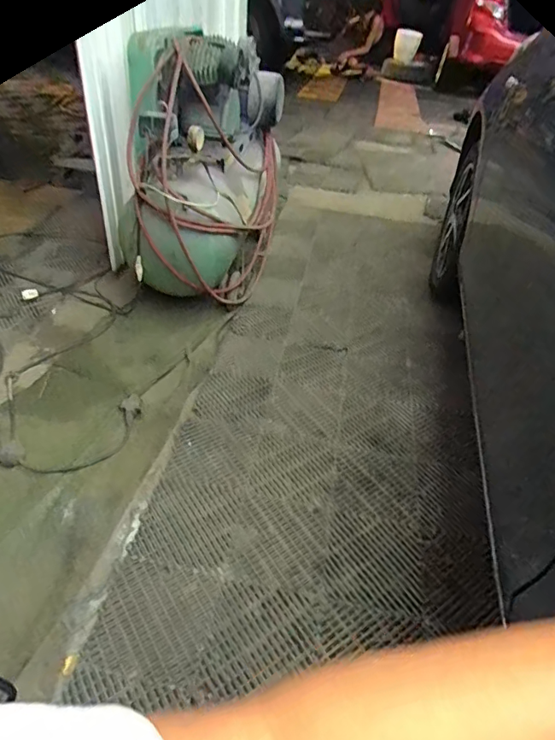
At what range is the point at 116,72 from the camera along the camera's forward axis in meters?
1.37

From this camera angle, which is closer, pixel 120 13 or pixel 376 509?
pixel 376 509

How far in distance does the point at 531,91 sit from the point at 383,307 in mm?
727

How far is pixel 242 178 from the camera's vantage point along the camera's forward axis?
1.46m

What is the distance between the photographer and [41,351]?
1356mm

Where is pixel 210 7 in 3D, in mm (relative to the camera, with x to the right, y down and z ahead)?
(-271, -1464, 1930)

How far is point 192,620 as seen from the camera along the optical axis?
894 mm

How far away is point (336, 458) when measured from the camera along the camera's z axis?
116.5cm

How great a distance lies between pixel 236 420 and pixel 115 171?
0.79 m

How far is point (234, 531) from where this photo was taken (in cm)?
101.1

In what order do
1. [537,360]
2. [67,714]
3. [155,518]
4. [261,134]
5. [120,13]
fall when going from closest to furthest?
[67,714]
[537,360]
[155,518]
[120,13]
[261,134]

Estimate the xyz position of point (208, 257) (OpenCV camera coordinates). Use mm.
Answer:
(-193, -315, 1341)

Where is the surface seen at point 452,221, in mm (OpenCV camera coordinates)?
(628, -531, 1712)

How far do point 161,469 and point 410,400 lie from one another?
0.69m

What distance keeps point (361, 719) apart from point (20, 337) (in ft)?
4.75

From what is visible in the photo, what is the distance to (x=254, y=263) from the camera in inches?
66.36

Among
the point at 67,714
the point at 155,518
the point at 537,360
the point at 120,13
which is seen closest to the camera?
the point at 67,714

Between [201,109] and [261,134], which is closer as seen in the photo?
[201,109]

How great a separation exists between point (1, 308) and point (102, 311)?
1.021 feet

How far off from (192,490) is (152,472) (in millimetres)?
121

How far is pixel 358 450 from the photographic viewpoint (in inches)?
46.52

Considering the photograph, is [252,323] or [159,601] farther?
[252,323]

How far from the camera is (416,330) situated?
156.1cm
